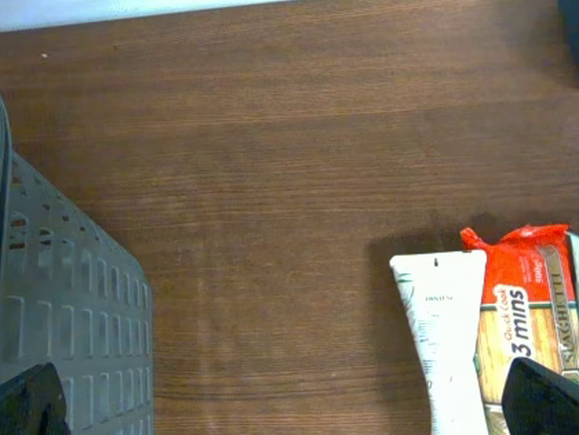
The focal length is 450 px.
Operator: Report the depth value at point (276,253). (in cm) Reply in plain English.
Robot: 42.7 centimeters, roughly.
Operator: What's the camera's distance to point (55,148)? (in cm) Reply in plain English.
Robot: 48.3 centimeters from the camera.
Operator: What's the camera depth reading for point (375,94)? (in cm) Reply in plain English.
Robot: Maybe 46.4 centimeters.
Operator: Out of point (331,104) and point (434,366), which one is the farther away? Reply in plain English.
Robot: That's point (331,104).
